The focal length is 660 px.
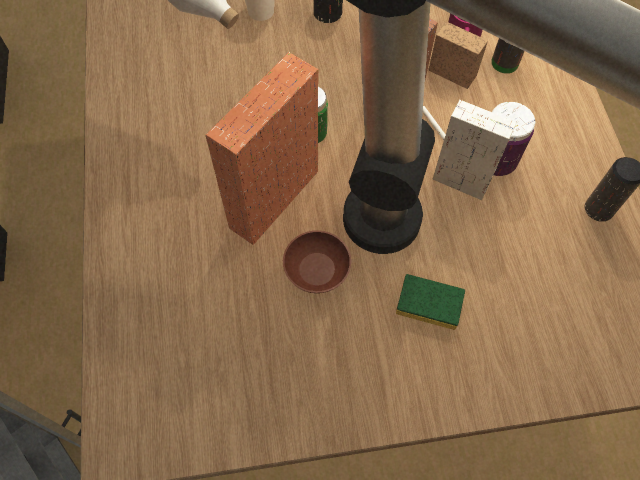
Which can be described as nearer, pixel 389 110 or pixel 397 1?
pixel 397 1

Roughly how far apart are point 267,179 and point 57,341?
1228 mm

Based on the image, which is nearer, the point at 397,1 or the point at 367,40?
the point at 397,1

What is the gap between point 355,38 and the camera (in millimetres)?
1370

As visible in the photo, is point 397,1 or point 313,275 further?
point 313,275

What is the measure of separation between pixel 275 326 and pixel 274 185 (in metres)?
0.233

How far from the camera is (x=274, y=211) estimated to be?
114.6 cm

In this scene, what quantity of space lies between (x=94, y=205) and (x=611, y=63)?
2.915 ft

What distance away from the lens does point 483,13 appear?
64.8 centimetres

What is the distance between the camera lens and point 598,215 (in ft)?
3.799

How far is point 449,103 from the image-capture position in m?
1.294

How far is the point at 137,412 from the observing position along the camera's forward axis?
3.346 feet

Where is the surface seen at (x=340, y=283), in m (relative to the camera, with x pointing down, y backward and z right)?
(0.072, -1.079, 0.034)

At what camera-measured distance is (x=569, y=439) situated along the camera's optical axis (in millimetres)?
1844

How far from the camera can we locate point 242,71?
132.8cm

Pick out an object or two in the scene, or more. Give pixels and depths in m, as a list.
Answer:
- box (457,55): 1.253 m

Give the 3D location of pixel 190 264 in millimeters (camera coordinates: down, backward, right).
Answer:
(42, -1134, -224)

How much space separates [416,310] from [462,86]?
19.76 inches
